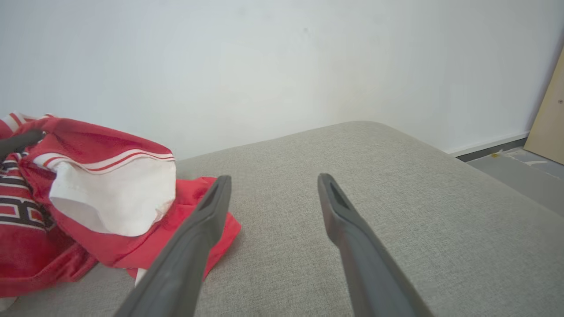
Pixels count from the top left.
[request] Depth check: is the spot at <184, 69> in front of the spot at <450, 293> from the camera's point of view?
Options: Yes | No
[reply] No
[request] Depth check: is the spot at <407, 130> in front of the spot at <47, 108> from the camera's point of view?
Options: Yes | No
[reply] No
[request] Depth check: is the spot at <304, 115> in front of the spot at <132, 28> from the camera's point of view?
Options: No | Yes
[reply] No
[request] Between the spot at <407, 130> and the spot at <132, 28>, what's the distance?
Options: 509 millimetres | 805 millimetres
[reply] 805 millimetres
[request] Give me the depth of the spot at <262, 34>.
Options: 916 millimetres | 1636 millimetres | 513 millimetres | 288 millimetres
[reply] 513 millimetres
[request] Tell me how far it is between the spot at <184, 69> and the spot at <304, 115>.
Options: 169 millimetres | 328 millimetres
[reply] 328 millimetres
